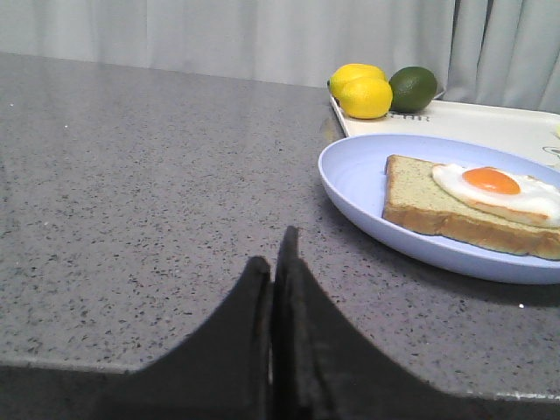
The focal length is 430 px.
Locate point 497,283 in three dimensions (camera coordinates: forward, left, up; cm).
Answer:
(27.0, -13.5, -5.8)

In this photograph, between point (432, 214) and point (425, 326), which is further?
point (432, 214)

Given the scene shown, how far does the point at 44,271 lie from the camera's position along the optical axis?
0.774ft

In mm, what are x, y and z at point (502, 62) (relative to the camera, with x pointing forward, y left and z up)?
(749, -384, 222)

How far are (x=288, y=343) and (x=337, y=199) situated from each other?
20.6 cm

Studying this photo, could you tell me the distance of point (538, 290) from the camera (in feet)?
0.877

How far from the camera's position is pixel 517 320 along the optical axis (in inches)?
9.39

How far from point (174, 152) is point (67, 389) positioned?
26.2 cm

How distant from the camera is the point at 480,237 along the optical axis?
0.294 m

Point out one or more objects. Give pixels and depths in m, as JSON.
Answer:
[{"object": "grey counter", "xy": [132, 192], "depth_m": 0.330}]

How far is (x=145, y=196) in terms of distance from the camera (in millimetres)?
327

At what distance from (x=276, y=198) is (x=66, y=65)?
551 mm

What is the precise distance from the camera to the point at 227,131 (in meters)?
0.488

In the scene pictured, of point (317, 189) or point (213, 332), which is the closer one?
point (213, 332)

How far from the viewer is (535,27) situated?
72.3 cm

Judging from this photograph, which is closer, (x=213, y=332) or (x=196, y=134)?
(x=213, y=332)

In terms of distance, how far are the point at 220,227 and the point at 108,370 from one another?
0.127m

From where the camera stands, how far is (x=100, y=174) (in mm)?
354
